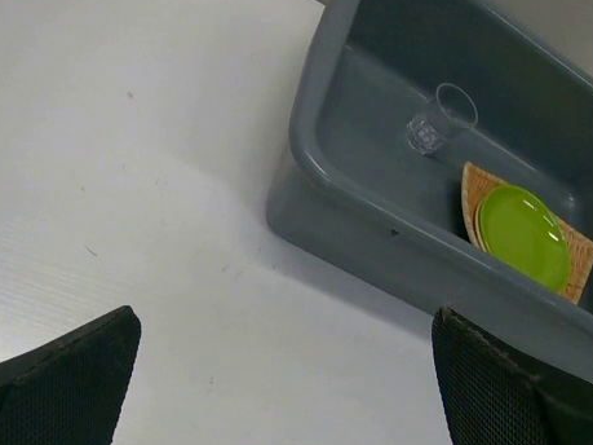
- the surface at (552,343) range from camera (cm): 49.3
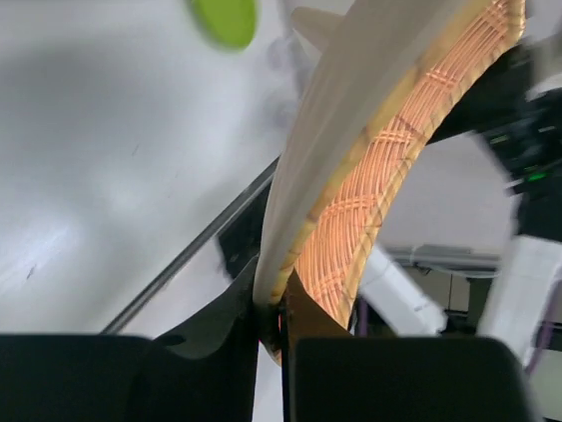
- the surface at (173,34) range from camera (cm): 44.5
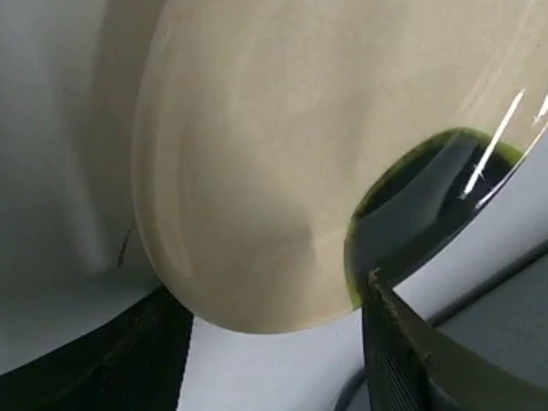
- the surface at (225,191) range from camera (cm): 12.9
